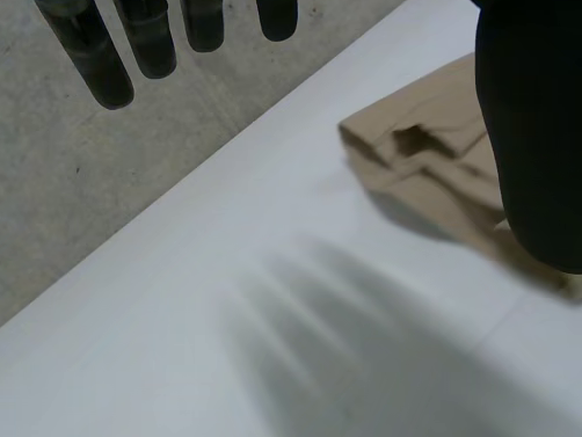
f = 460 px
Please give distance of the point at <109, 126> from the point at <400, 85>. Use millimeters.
Around 390mm, point to point.
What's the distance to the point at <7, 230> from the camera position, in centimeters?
Maybe 59.3cm.
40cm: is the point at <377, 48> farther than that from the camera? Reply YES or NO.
YES
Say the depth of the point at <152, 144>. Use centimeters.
Looks like 64.5cm.
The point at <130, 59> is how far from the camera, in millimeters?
Around 602mm.
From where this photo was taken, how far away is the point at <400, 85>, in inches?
Looks like 18.5in.
